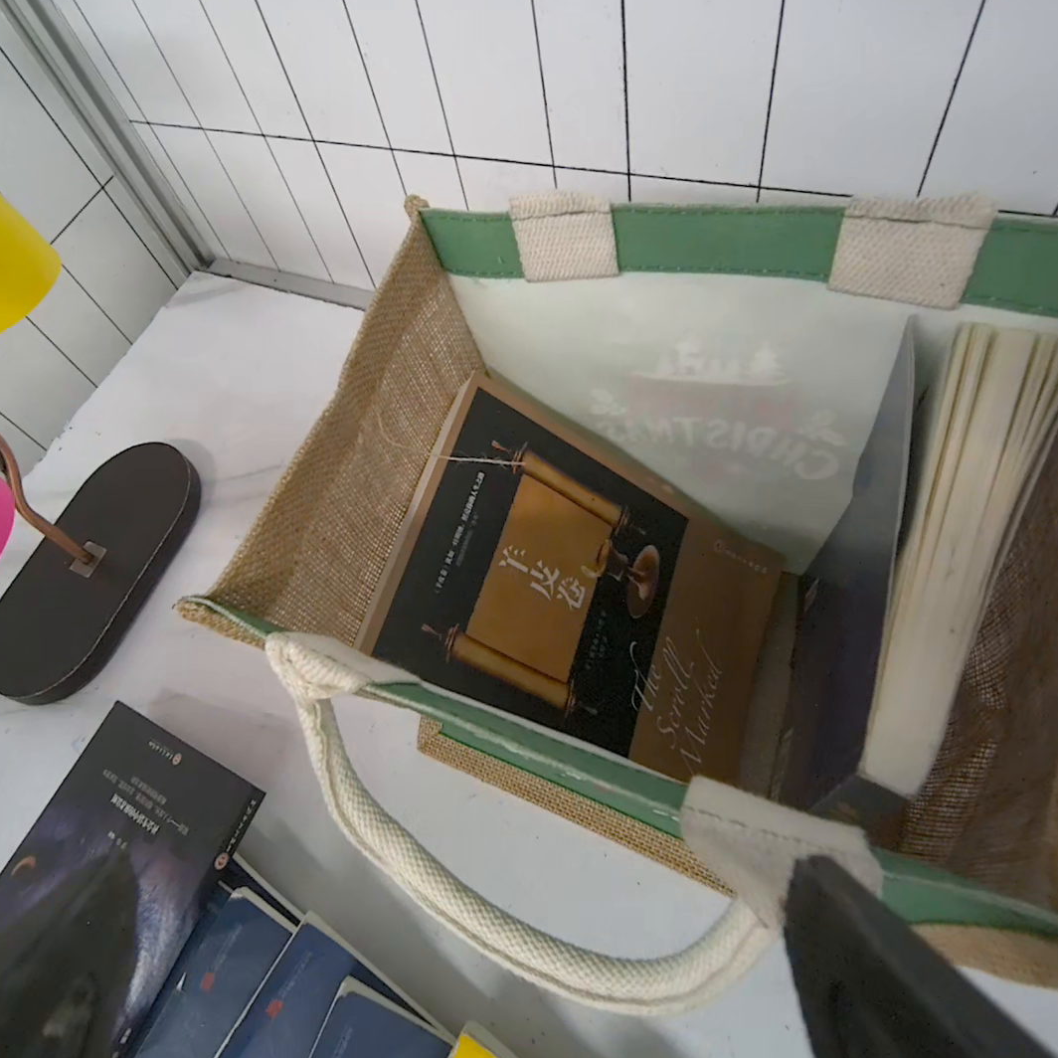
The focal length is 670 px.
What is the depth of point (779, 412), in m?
0.290
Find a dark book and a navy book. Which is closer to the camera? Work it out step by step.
Dark book: at (149, 802), depth ≈ 39.8 cm
Navy book: at (242, 936), depth ≈ 34.4 cm
Comparison: 34.4 < 39.8
Closer: navy book
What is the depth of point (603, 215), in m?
0.244
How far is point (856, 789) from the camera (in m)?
0.189
